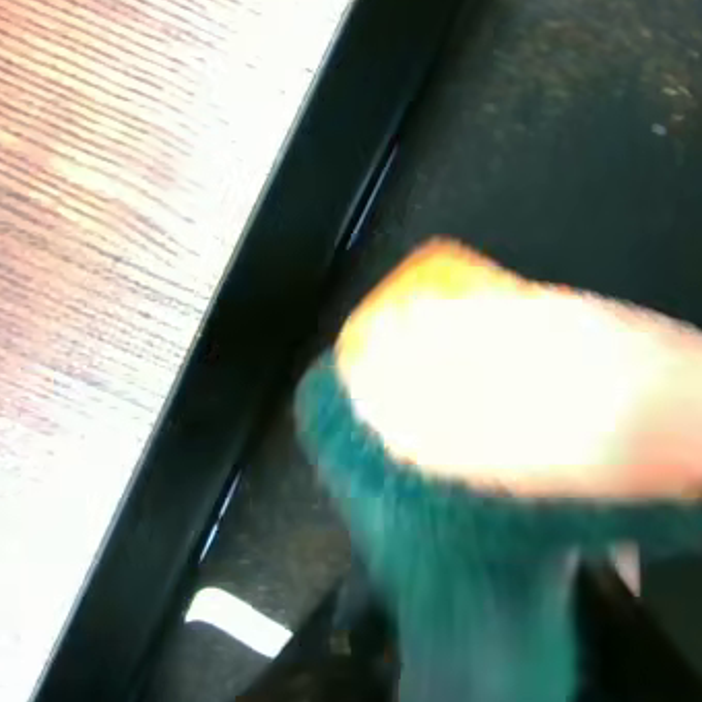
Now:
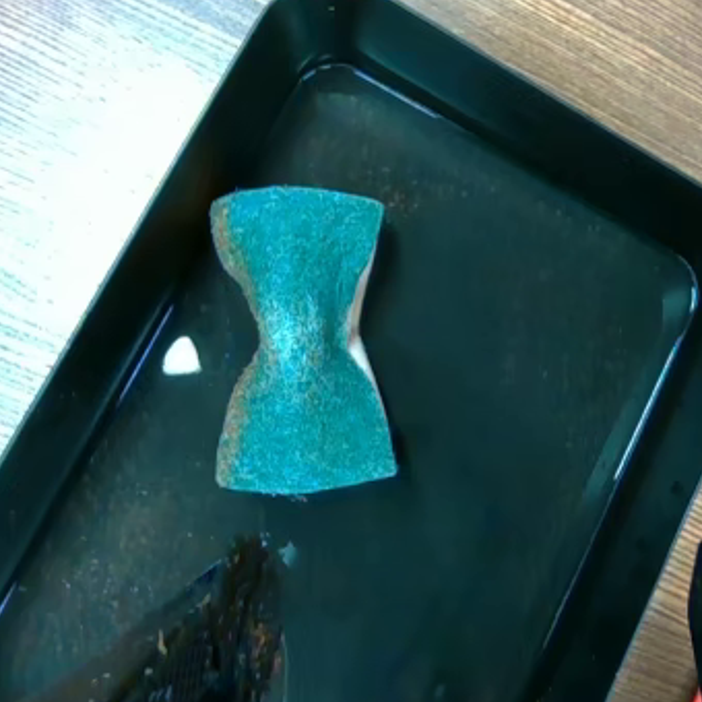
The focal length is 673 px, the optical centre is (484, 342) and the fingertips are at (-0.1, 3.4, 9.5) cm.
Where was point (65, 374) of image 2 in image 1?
[198, 372]
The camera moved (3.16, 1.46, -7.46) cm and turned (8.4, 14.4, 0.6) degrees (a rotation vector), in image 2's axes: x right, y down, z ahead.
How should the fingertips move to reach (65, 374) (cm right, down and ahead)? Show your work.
Same point in image 1: (198, 372)
Lens distortion: small
With the camera's turn undone = (198, 372) rotated by (-8.4, -14.4, -0.6) degrees = (-39, 490)
Disparity in y = 490 − 374 = 116 px
Pixels from centre = 490 − 342 = 148 px
Depth = (focal length × move down − pixels from centre × move ahead) ÷ disparity = (673 × 1.46 − 148 × (-7.46)) ÷ 116 = (982.58 − (-1104.08)) ÷ 116 = 2086.66 ÷ 116 = 18.0 cm
Right of the camera ≈ -11.4 cm
Down from the camera ≈ 0.9 cm
From the fingertips = (right, down, depth) − fingertips = (-11.4, 0.9, 18.0) − (-0.1, 3.4, 9.5) = (-11.3, -2.5, 8.5) cm
Is that point where the fingertips would close? no
